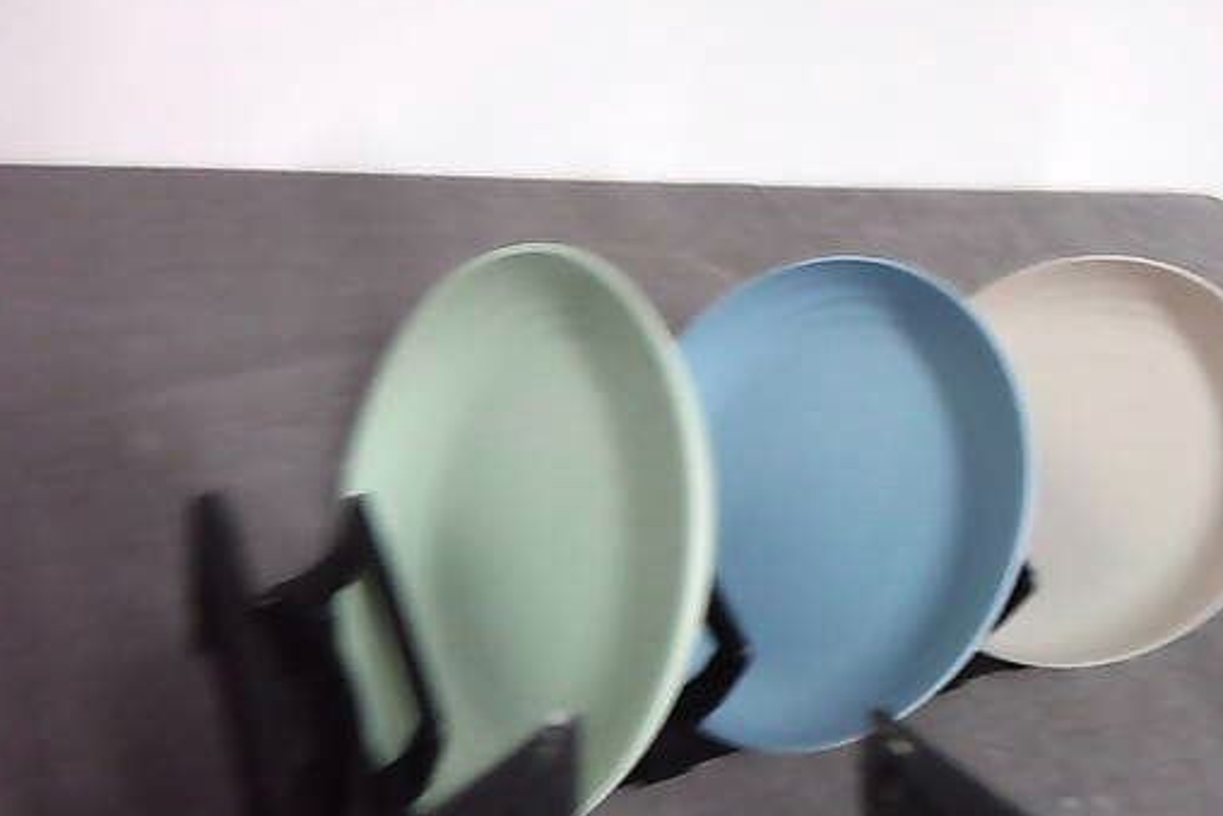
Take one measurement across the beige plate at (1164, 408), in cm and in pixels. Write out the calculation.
Real span ≈ 18.6 cm
Edges: (1132, 258), (1148, 648)
Span in pixels = √((1148 - 1132)² + (648 - 258)²) = 390 px
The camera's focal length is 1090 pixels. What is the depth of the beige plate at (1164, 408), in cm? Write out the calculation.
Distance from the camera = focal length · real span / span in pixels = 1090 · 18.6 / 390 = 52.0 cm
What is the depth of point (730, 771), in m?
0.472
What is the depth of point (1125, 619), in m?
0.499
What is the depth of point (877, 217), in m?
0.813
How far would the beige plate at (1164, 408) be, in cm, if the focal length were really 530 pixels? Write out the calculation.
Distance from the camera = focal length · real span / span in pixels = 530 · 18.6 / 390 = 25.3 cm
